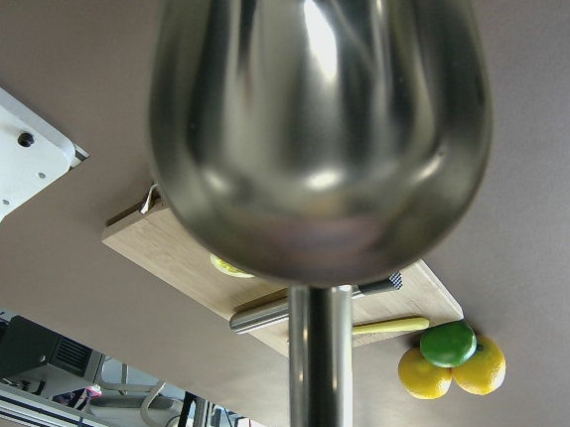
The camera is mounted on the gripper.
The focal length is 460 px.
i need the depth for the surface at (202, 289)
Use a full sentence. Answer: In camera coordinates, the surface at (202, 289) has a depth of 49.8 cm.
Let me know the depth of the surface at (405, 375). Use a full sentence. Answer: The depth of the surface at (405, 375) is 58.7 cm.
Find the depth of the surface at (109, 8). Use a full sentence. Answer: The range from the camera to the surface at (109, 8) is 28.6 cm.
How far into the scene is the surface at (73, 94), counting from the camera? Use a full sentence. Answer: The estimated depth of the surface at (73, 94) from the camera is 33.5 cm.
